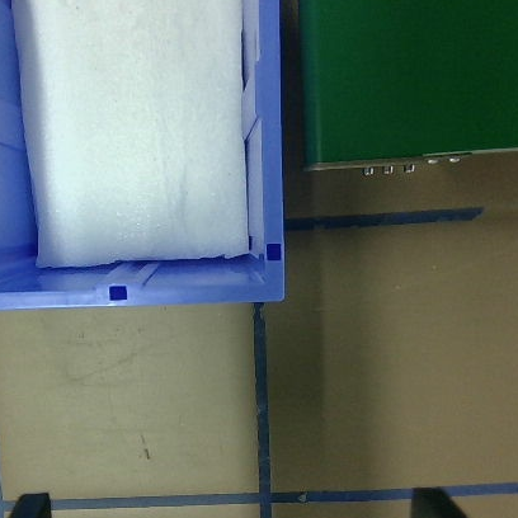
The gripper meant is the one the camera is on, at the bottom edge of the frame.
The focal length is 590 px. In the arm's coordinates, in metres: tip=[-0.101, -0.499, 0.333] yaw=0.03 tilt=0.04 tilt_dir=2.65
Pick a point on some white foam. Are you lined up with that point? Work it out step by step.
White foam: at (131, 71)
Going straight down, the gripper lands at: (212, 325)
Gap right in the image ≈ -0.058 m
Gap up in the image ≈ 0.199 m
Image right, in the arm's axes = (cos(yaw), sin(yaw)) = (cos(0.03), sin(0.03)) = (1.000, 0.030)
Image up, in the arm's axes = (-sin(yaw), cos(yaw)) = (-0.030, 1.000)
Move = gap right * image right + gap up * image up = -0.058 * (1.000, 0.030) + 0.199 * (-0.030, 1.000) = (-0.064, 0.197) m
New position = tip + move = (-0.101, -0.499) + (-0.064, 0.197) = (-0.165, -0.302) m
Distance to move = sqrt((-0.064)^2 + 0.197^2) = 0.207 m
Lined up (within 0.02 m)? 0.207 >= 0.02, so no
